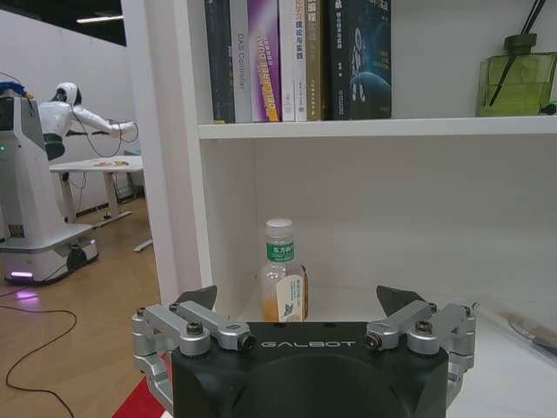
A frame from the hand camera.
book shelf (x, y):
x=375, y=127
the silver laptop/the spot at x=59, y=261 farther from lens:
Silver laptop not found.
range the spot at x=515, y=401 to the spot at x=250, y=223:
0.487m.
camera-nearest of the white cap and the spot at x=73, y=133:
The white cap.
